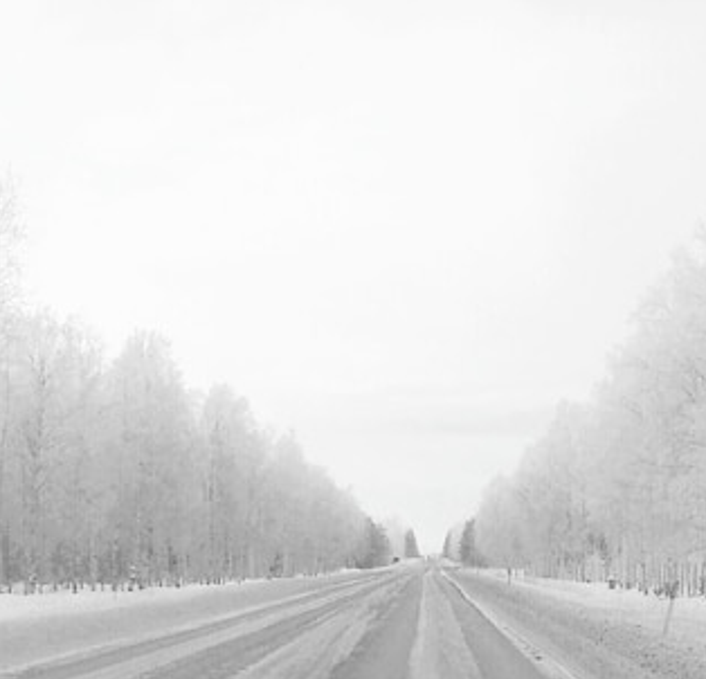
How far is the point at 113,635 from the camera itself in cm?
1875

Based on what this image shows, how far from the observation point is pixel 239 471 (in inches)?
2533

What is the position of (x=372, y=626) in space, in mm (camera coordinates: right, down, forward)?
(437, 6626, 20742)

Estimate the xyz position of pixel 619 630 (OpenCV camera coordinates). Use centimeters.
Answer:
(626, 684, 2043)

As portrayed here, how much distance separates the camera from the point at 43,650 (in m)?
15.4

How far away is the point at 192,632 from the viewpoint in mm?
18973

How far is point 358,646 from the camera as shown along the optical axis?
628 inches

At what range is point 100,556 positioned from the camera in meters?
56.1

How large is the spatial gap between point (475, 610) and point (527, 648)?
1288 centimetres

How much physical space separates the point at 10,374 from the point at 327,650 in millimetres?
32950

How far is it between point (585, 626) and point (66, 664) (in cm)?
1333

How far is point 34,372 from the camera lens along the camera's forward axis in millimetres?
41640

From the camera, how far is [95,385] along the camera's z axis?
48.6 m

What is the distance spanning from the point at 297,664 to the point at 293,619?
1017 centimetres

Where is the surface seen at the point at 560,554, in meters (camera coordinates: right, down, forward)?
(17.32, 17.87, 73.68)

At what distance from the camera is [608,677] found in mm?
11774
